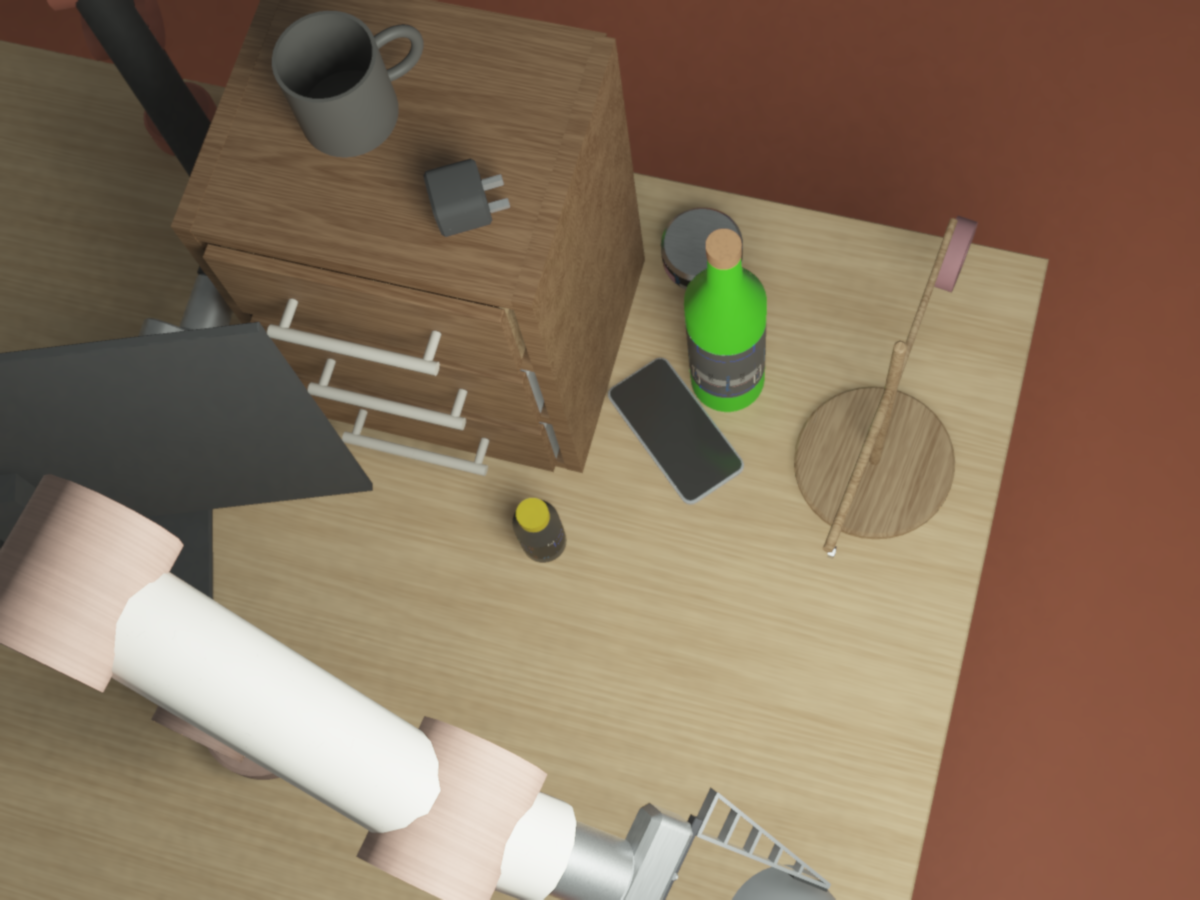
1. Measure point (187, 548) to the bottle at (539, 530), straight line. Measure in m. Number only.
0.37
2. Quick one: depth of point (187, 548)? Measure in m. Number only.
1.62
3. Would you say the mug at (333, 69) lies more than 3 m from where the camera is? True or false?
False
